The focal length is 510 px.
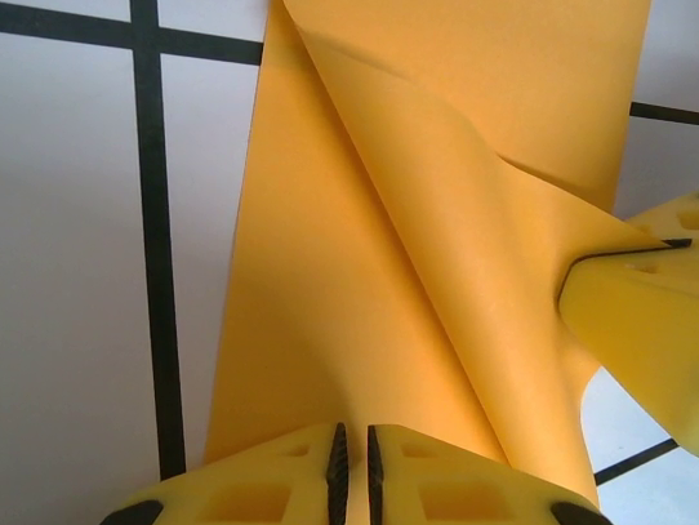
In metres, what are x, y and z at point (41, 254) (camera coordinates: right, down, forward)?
(-0.043, -0.001, 0.070)

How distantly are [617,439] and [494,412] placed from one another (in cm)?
5.8

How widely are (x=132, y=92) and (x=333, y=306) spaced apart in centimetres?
4.8

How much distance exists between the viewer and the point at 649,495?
151 mm

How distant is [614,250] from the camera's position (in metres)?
0.111

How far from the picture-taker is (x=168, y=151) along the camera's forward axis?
0.258 feet

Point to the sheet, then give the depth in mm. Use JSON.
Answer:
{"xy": [415, 207], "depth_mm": 92}

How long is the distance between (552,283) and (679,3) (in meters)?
0.104

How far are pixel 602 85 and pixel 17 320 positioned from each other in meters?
0.139

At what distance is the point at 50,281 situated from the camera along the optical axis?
71 millimetres

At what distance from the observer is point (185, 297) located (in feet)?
0.264

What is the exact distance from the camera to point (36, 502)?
0.233 ft

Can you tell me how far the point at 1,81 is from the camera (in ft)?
0.221

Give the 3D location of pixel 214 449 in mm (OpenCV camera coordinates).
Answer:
(-22, 31, 84)

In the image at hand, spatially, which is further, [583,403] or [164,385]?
[583,403]

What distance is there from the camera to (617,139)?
0.448 feet

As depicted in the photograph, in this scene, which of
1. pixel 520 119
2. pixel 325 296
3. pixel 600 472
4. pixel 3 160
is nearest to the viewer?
pixel 3 160

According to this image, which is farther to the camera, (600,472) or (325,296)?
(600,472)
